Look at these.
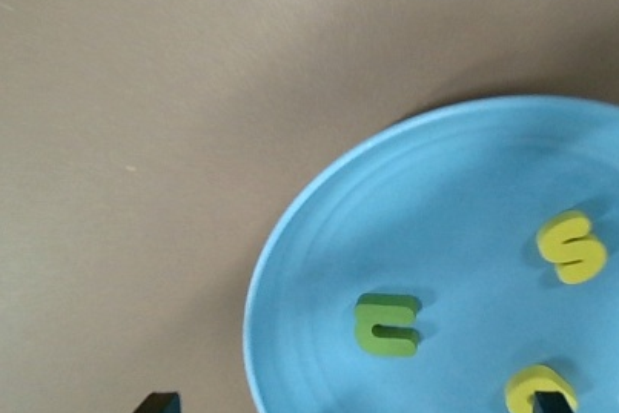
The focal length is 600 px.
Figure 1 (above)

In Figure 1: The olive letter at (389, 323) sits 6.8 cm from the gripper's fingertips.
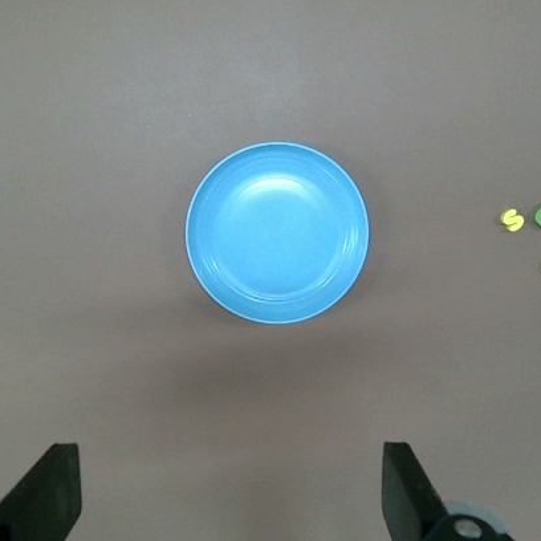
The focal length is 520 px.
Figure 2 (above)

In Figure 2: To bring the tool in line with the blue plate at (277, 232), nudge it right.
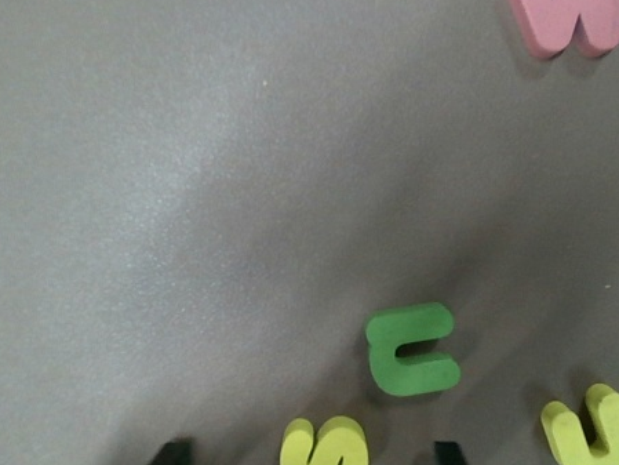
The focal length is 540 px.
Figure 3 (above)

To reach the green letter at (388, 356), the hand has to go right.
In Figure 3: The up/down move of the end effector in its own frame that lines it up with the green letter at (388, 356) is 3.8 cm up.
